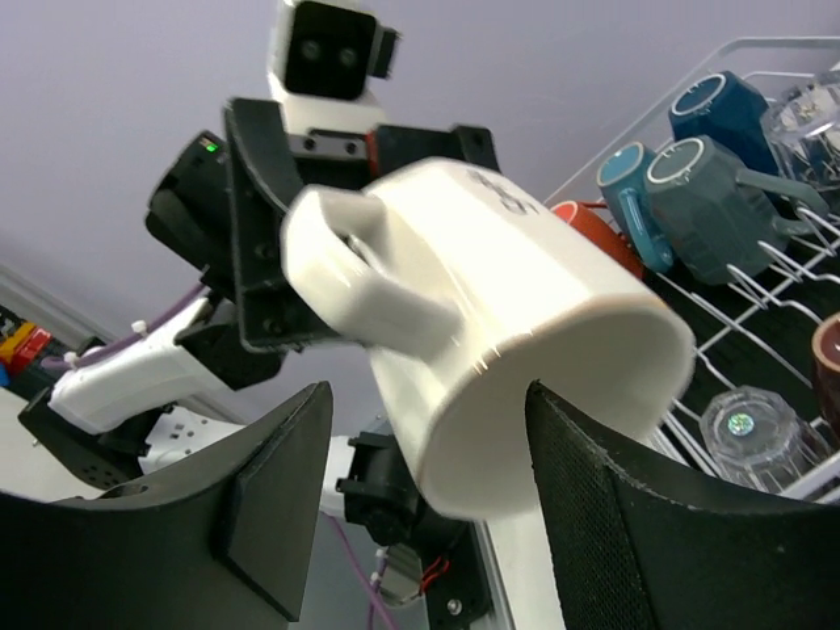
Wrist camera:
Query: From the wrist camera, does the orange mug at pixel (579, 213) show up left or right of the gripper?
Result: Right
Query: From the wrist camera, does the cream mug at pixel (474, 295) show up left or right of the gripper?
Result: Right
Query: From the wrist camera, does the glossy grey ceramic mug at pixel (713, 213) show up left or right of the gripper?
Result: Right
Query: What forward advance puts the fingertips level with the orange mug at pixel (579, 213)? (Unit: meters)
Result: 0.315 metres
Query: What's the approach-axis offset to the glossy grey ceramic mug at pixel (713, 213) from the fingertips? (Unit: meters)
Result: 0.238 metres
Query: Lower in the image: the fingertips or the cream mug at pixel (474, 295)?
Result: The fingertips
